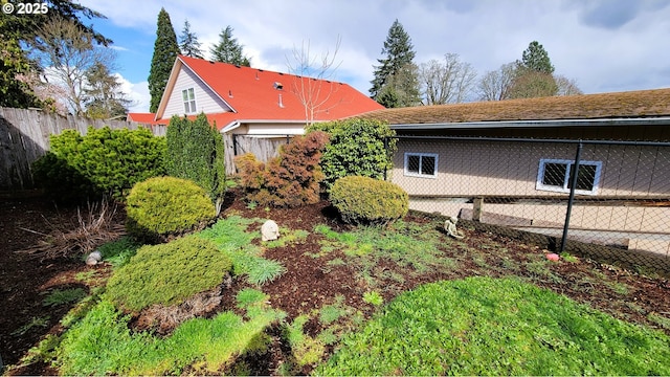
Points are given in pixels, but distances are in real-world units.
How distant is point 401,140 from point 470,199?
2905 millimetres

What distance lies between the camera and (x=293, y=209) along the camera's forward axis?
622 cm

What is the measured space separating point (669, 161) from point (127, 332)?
8.44 metres

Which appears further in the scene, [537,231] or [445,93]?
[445,93]

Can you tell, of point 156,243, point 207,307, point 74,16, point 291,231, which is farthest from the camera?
point 74,16

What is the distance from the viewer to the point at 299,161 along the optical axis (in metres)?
6.06

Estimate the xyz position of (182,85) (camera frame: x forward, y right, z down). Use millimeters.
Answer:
(17094, -9800, -6634)

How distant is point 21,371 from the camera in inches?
79.1

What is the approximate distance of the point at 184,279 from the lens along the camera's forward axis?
264 cm

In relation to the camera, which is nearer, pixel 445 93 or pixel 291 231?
pixel 291 231

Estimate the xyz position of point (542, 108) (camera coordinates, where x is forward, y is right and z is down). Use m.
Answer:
(6.47, 5.06, -1.95)

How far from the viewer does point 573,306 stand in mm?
2869

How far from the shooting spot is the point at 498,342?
2316 millimetres

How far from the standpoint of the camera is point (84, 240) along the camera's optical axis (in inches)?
160

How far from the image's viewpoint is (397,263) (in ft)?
12.6

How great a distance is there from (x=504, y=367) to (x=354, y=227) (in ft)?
10.8

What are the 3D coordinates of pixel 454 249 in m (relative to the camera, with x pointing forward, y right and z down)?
(4.37, 1.97, 1.01)

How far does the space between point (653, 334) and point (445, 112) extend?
22.0 feet

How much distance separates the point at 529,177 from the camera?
20.3 ft

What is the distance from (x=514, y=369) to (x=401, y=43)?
37.4 meters

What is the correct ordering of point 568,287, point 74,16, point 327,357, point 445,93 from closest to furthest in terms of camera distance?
1. point 327,357
2. point 568,287
3. point 74,16
4. point 445,93

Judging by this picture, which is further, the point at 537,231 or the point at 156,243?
the point at 537,231

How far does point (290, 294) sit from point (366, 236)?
2057 millimetres
